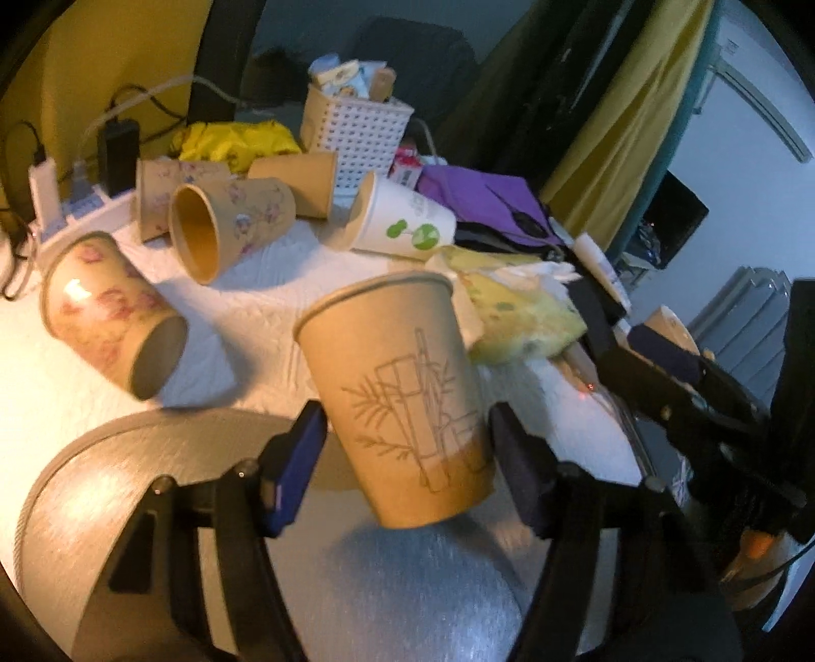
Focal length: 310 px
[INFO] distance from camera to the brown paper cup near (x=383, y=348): 101 millimetres
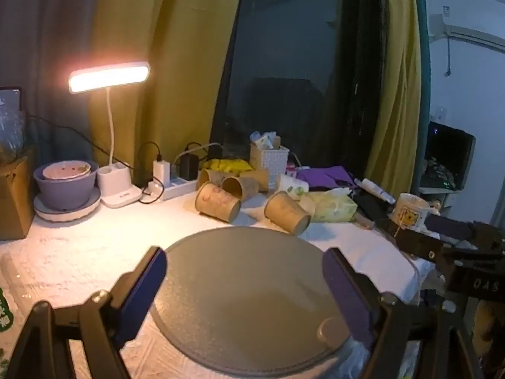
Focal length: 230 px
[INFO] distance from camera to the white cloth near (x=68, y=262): 284 millimetres
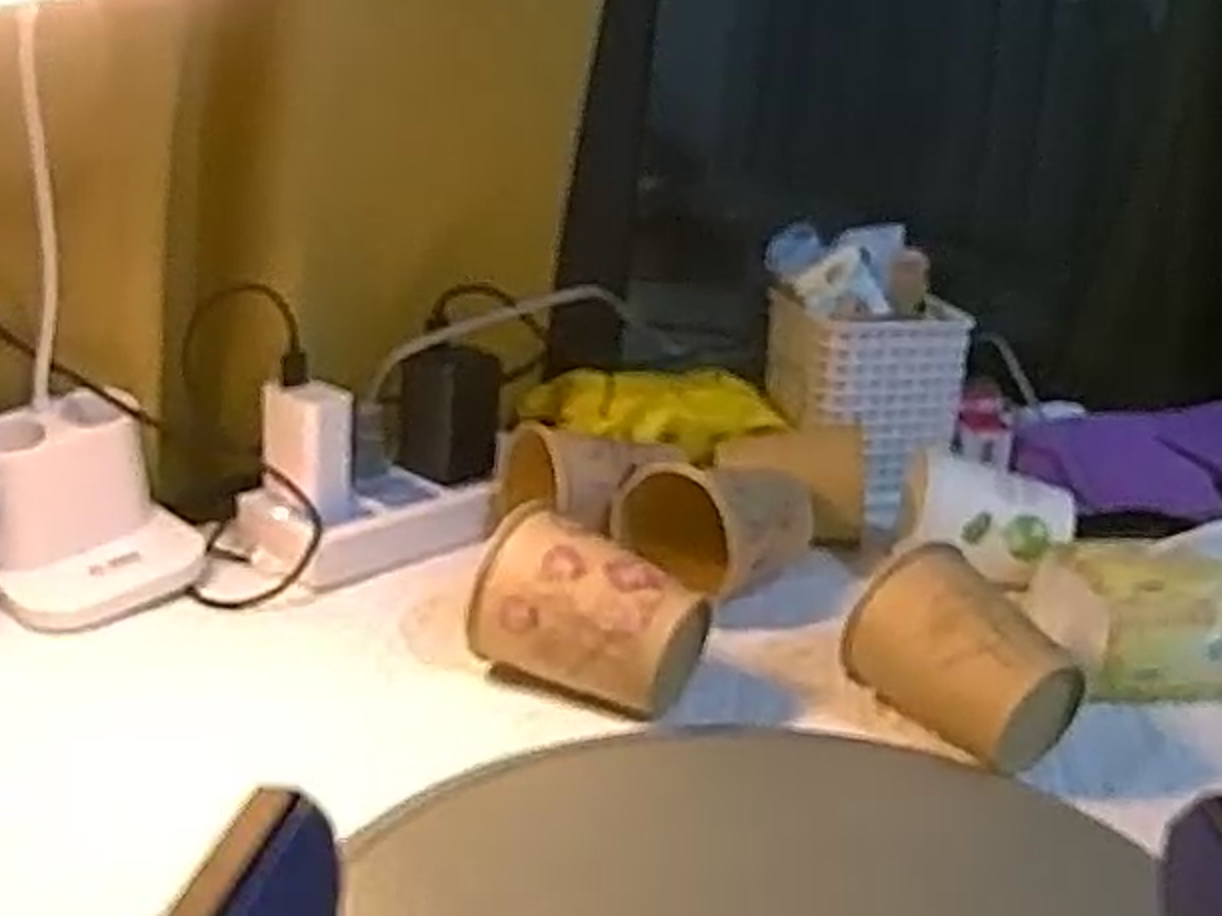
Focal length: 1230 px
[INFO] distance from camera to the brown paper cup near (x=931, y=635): 477 millimetres
